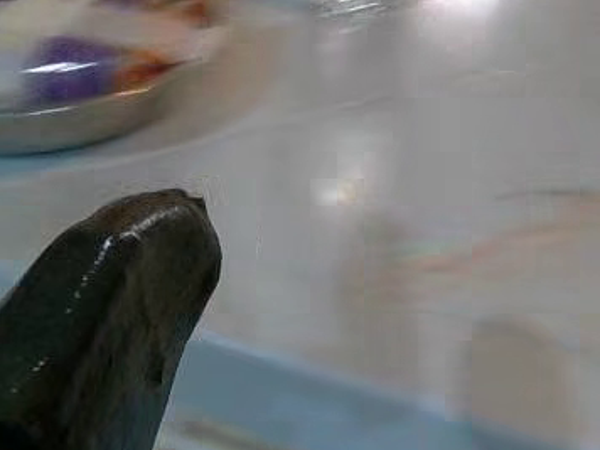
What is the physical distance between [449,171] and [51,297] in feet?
0.711

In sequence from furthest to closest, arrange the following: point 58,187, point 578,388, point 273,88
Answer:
point 273,88 > point 58,187 > point 578,388

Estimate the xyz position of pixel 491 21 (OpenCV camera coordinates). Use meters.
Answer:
(0.118, -0.125, 0.402)

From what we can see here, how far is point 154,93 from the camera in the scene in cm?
29.0

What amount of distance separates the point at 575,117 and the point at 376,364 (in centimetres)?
17.6

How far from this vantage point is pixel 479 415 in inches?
6.96

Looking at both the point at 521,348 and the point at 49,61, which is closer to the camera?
the point at 521,348

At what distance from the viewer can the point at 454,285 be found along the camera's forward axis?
8.49 inches

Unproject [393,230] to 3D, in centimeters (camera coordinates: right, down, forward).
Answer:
(3.3, 0.2, 23.9)

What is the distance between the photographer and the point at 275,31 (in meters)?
0.382

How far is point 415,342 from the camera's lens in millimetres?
198

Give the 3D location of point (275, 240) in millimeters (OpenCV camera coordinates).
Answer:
(-8, 5, 236)

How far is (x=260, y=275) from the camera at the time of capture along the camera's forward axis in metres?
0.222

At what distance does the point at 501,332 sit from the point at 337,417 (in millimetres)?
54

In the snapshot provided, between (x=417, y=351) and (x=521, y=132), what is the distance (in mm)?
139

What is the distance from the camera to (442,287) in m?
0.215

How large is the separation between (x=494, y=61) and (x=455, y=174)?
4.69 inches

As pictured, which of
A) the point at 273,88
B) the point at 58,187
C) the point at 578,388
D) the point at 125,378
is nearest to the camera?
the point at 125,378

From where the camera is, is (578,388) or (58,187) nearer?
(578,388)

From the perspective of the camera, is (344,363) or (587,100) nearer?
(344,363)

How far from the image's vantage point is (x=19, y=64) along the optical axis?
0.914 feet

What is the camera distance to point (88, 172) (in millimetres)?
270

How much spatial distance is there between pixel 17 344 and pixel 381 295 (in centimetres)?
15.7
